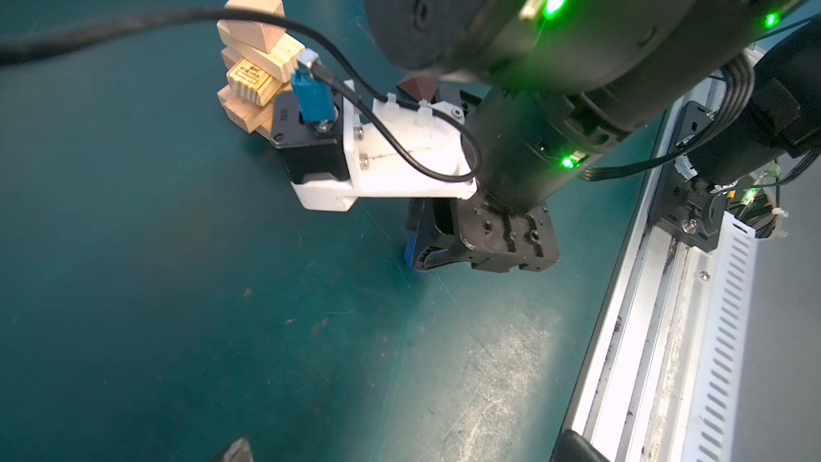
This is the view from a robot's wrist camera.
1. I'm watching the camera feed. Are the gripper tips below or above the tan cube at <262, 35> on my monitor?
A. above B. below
B
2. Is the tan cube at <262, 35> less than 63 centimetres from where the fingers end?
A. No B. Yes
B
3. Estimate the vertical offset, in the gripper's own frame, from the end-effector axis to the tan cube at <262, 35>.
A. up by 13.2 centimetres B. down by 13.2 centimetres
A
